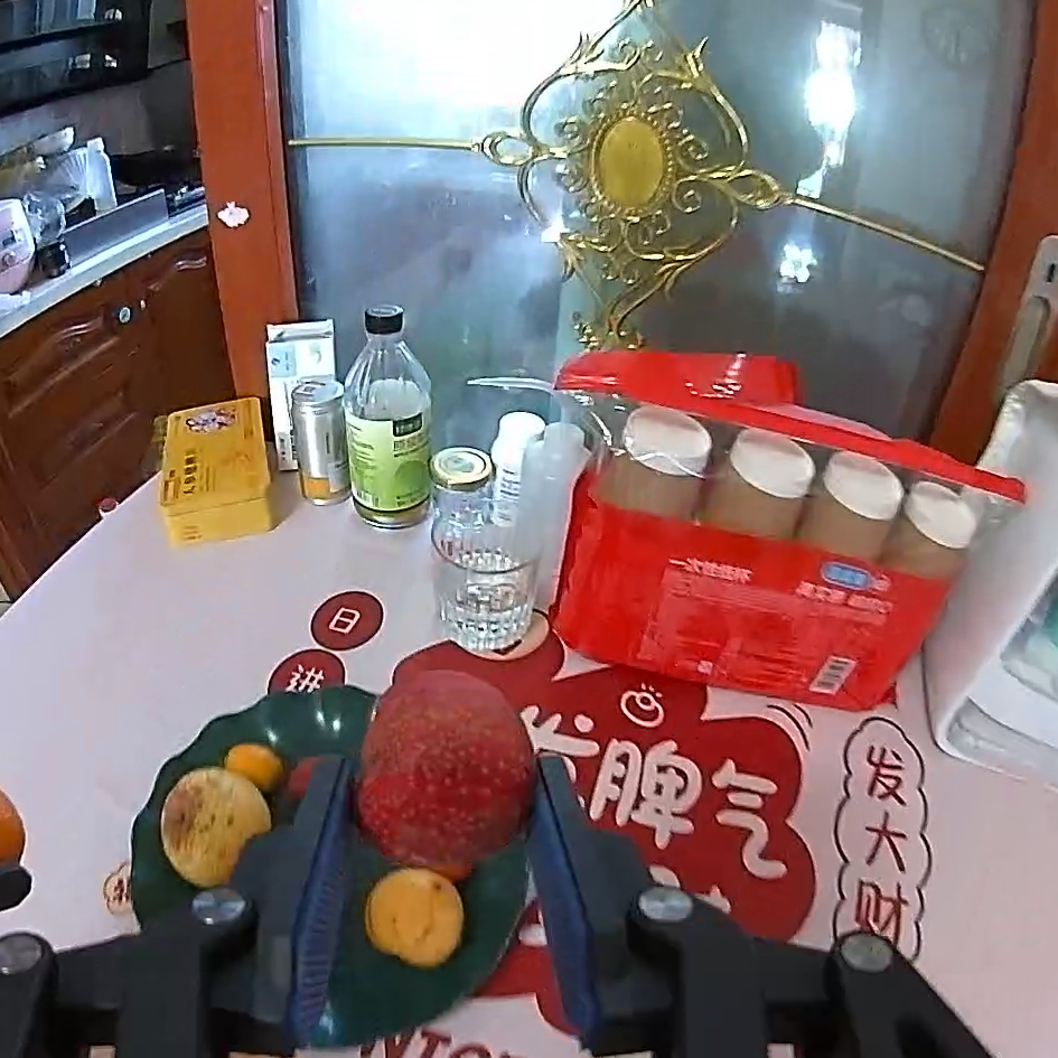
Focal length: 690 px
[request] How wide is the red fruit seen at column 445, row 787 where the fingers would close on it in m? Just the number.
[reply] 0.029
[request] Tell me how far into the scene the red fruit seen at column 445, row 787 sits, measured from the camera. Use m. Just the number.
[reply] 0.106
